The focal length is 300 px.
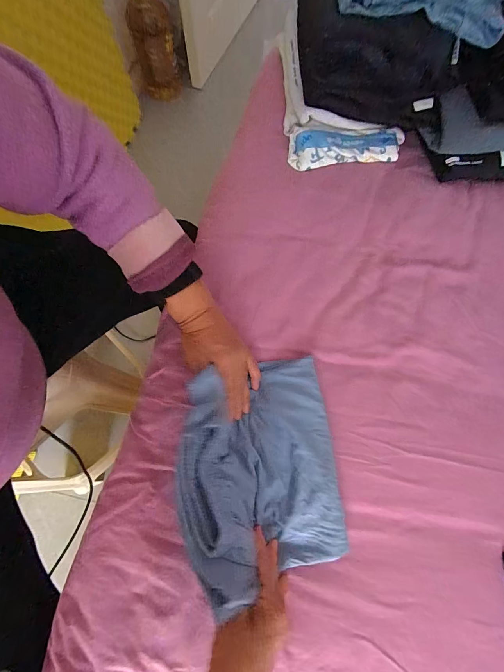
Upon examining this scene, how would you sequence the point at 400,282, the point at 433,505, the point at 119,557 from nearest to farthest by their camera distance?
the point at 119,557 → the point at 433,505 → the point at 400,282

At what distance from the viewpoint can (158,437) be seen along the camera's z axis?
0.408m

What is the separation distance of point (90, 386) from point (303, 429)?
0.383m

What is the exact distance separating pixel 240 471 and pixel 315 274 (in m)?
0.309

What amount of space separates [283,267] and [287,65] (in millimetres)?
475

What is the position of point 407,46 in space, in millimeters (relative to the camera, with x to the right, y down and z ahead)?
(229, -428, 448)

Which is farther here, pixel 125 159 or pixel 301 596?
pixel 301 596

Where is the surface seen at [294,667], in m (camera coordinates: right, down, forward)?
(0.047, 0.368, 0.337)

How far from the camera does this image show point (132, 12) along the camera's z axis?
3.518ft

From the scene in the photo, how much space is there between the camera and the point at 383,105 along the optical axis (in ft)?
1.677

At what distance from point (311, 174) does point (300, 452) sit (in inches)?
18.30

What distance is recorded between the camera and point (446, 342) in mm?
468

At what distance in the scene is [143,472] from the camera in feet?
1.286

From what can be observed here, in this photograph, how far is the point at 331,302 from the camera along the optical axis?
1.549ft

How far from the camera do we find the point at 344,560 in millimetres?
373

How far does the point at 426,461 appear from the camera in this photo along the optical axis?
0.408 m

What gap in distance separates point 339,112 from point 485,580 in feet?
2.358

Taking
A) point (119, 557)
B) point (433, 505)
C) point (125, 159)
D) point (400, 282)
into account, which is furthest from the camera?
point (400, 282)

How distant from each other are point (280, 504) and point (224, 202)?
48.7 cm

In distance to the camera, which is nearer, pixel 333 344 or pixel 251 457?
pixel 251 457

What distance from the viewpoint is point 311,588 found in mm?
362

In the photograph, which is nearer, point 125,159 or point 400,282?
point 125,159

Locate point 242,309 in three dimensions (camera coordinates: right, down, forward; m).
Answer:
(-0.015, -0.040, 0.456)
